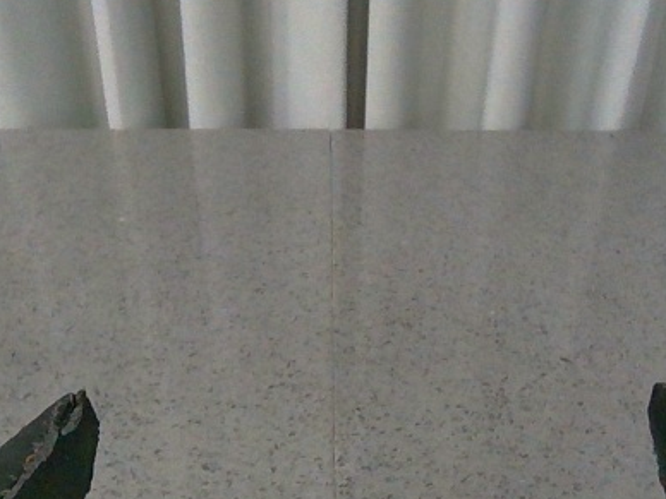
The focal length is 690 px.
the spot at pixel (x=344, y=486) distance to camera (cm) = 29.8
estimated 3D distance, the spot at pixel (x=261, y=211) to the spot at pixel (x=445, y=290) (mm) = 163
